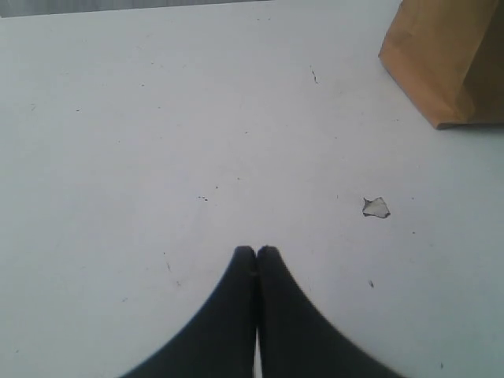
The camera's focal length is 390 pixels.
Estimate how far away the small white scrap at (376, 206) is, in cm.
28.8
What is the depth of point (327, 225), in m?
0.277
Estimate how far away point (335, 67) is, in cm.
45.8
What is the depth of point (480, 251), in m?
0.255
